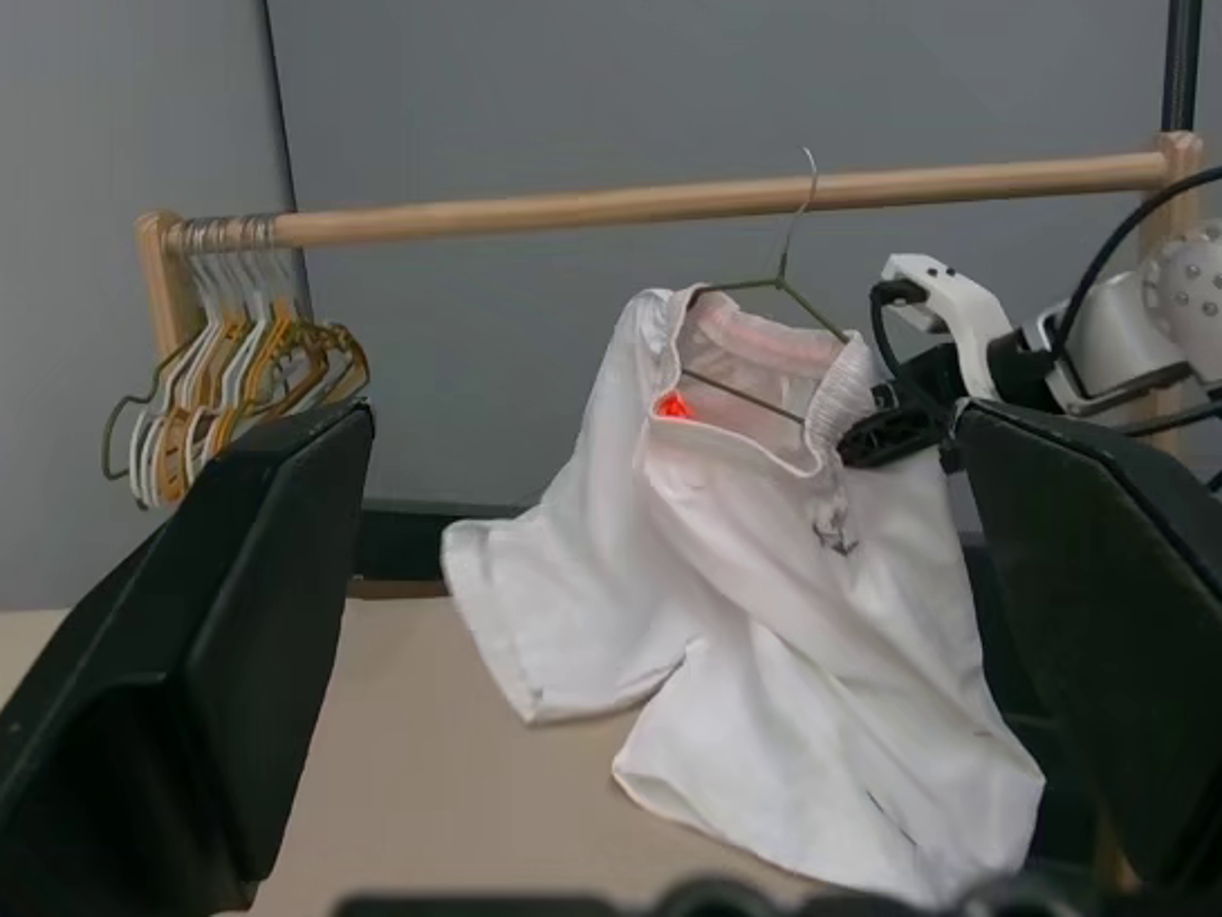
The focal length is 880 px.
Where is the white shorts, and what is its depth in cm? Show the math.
Position in the image: (758, 606)
Endpoints: (644, 807), (934, 447)
Size in the image = sqrt((934 - 644)**2 + (807 - 447)**2) = 462 px
Actual size ~ 24.8 cm
Distance from the camera = focal length * actual size / size in the image = 880 * 24.8 / 462 = 47.2 cm
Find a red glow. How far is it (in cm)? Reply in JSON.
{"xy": [669, 404], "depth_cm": 55.0}
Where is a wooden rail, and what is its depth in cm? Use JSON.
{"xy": [604, 202], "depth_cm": 64.7}
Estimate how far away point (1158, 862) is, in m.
0.068
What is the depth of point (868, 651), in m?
0.495
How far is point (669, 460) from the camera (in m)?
0.543
